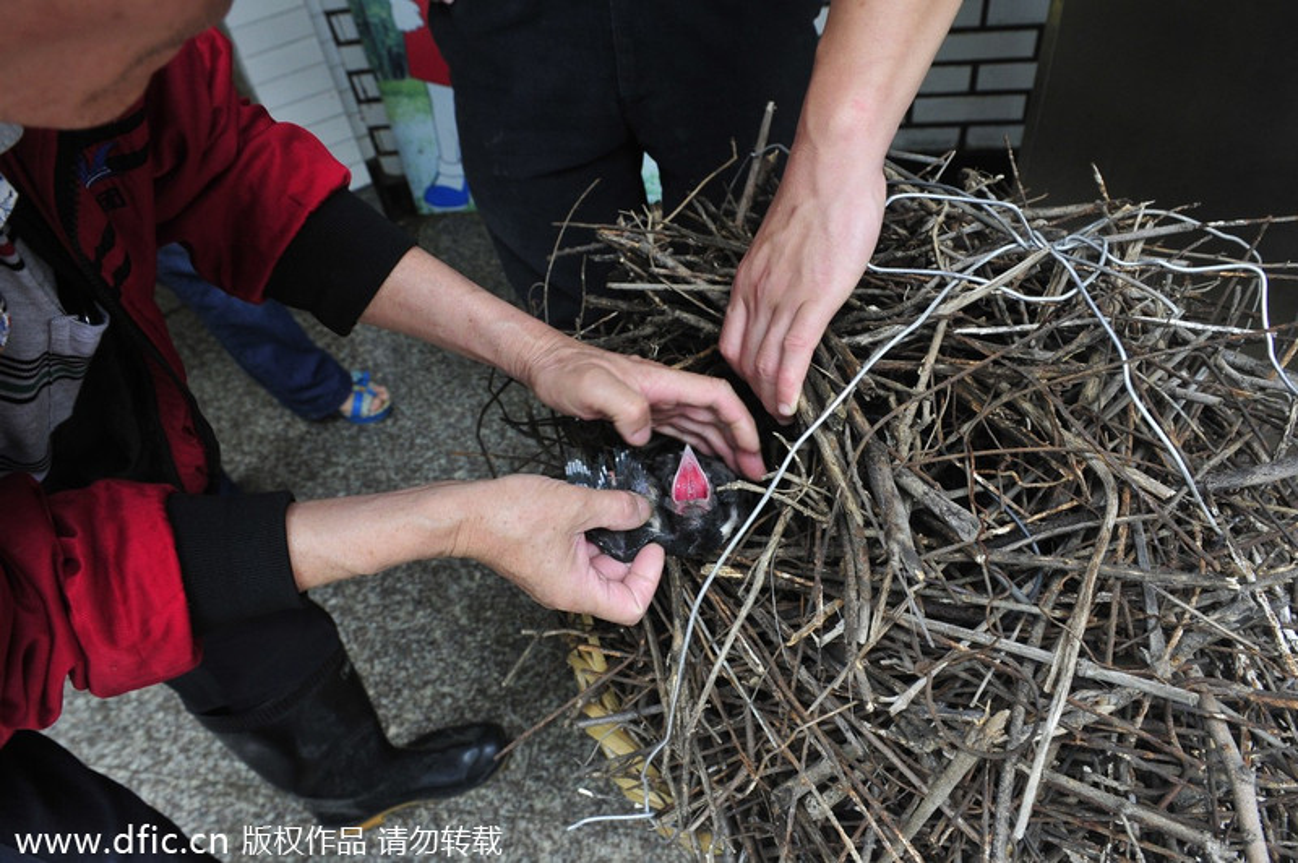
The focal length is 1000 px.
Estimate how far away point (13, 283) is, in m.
0.634
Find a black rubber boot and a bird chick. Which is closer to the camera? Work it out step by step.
Black rubber boot: at (354, 750), depth ≈ 102.1 cm
Bird chick: at (672, 500), depth ≈ 73.7 cm
Comparison: 73.7 < 102.1
Answer: bird chick
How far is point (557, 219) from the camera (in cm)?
96.0
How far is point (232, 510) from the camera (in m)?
0.658
